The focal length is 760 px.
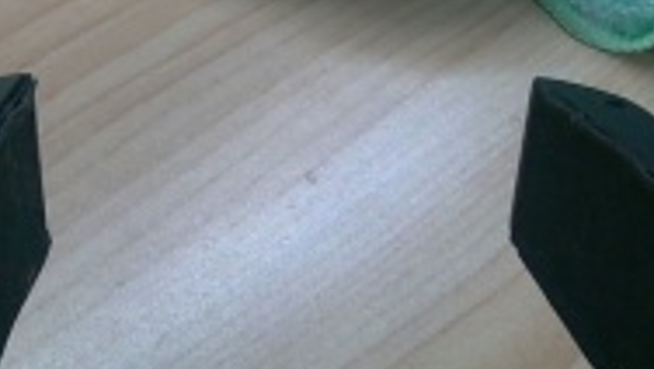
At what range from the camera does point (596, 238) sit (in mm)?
94

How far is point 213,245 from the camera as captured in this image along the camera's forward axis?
161 millimetres

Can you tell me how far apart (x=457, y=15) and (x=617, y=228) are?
5.07 inches

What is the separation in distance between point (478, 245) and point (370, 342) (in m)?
0.04

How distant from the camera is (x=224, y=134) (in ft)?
0.58

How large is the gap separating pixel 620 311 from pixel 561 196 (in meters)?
0.02

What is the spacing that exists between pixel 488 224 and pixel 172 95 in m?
0.08

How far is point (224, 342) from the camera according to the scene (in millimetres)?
151

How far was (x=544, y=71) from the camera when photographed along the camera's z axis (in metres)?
0.20

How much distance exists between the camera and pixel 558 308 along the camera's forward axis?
0.10 metres

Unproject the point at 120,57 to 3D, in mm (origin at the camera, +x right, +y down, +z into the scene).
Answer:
(-51, -31, 181)

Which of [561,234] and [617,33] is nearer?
[561,234]

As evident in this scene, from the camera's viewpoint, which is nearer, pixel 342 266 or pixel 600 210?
pixel 600 210

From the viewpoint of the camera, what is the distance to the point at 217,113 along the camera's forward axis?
178 millimetres

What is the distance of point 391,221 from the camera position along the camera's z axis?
6.79 inches

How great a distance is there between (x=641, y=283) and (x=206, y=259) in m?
0.09

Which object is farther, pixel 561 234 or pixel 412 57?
pixel 412 57

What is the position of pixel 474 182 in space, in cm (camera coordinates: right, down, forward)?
(3.4, -0.1, 18.2)

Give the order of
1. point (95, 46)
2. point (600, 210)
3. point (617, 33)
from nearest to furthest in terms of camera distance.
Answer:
point (600, 210), point (95, 46), point (617, 33)

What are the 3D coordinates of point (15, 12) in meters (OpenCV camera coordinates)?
(-0.079, -0.044, 0.182)

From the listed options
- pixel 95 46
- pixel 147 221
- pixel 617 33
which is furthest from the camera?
pixel 617 33

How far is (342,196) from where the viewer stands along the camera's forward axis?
17.3cm

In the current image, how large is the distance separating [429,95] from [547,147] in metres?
0.09
